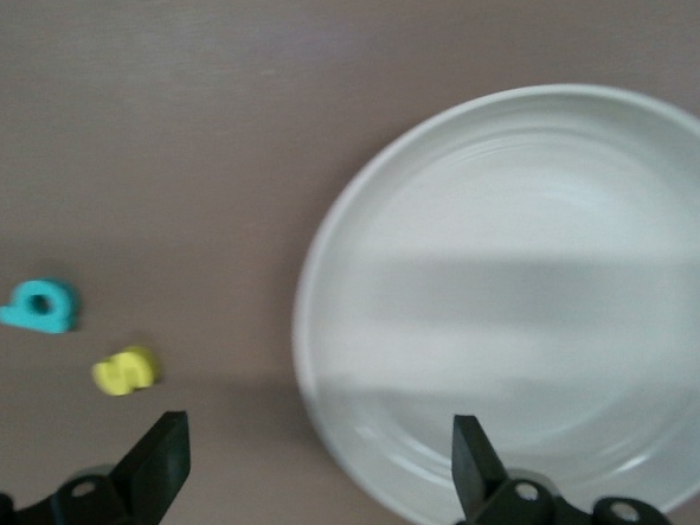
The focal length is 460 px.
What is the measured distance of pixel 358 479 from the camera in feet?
0.693

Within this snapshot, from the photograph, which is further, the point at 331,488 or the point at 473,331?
the point at 331,488

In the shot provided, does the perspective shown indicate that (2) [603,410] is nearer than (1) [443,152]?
No

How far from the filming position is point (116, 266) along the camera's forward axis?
0.215 meters

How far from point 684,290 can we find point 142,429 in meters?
0.267

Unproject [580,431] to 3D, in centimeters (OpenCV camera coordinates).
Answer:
(11.1, 8.2, 21.9)

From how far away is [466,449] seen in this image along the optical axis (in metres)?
0.128

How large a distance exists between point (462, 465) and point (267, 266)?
0.120 m

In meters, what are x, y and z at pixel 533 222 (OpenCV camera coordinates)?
(0.080, -0.018, 0.199)

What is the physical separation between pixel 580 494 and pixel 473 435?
0.428 feet

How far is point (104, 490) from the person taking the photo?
0.353ft

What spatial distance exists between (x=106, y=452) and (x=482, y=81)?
0.256m

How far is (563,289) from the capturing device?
0.205 meters

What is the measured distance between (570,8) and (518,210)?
0.275ft

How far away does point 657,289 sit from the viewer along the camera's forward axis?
0.666 ft

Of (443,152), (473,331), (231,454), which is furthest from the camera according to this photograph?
(231,454)

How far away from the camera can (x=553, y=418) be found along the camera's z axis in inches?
8.60

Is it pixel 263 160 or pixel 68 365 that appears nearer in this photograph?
pixel 263 160

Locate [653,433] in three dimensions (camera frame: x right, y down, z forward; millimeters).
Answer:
(142, 80, 212)

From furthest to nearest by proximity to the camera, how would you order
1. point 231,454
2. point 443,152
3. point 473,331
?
point 231,454
point 473,331
point 443,152

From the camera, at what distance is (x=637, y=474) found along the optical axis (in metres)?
0.211

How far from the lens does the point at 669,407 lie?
209 mm

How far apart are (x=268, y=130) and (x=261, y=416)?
0.450ft
